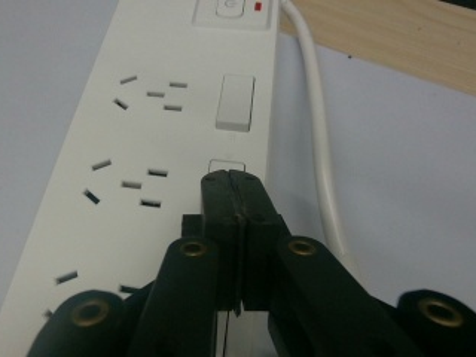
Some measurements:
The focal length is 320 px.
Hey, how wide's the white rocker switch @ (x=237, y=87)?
about 1.4 cm

